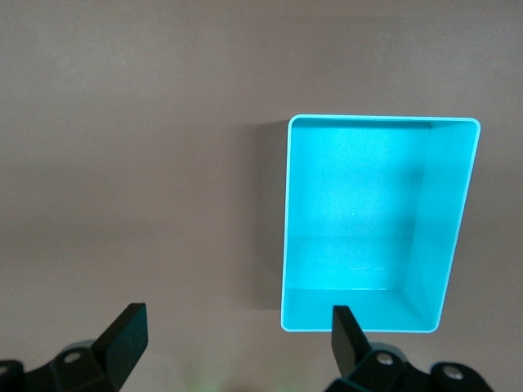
Compared with the jaws, the rectangular turquoise plastic bin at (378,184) is off to the right.
The estimated depth of the rectangular turquoise plastic bin from the camera is 51.0 cm.
